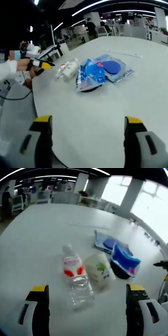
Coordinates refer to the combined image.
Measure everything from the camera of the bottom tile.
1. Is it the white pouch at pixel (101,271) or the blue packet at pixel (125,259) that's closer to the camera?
That's the white pouch.
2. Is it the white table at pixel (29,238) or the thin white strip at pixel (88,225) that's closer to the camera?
That's the white table.
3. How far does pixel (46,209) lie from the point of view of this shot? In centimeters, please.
52.5cm.
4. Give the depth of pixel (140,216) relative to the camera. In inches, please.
That's 68.2in.
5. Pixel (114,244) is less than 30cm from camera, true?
Yep.
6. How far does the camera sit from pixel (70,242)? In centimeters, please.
It's about 30.0cm away.
